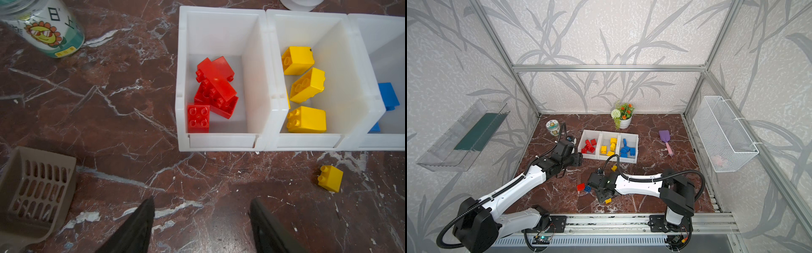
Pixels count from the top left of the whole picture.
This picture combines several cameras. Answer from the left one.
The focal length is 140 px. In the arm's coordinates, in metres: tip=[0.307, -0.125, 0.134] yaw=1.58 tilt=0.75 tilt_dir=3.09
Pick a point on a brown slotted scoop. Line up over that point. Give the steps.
Brown slotted scoop: at (37, 192)
Spot straight below the gripper: (195, 186)
Offset right in the picture ≈ -0.228 m
Offset up in the picture ≈ -0.006 m
Picture right, in the arm's axes = (cos(yaw), sin(yaw)) = (cos(1.58), sin(1.58)) = (-0.009, 1.000)
Picture up, in the arm's axes = (-sin(yaw), cos(yaw)) = (-1.000, -0.009)
Move = offset right × picture right + offset up × picture up = -0.228 × (-0.009, 1.000) + (-0.006) × (-1.000, -0.009) = (0.008, -0.228) m
New position = tip + move = (0.307, -0.125) + (0.008, -0.228) = (0.315, -0.353) m
Length of the move = √(0.008² + (-0.228)²) = 0.228 m
Lined up to begin with (within 0.02 m)? 0.228 ≥ 0.02, so no
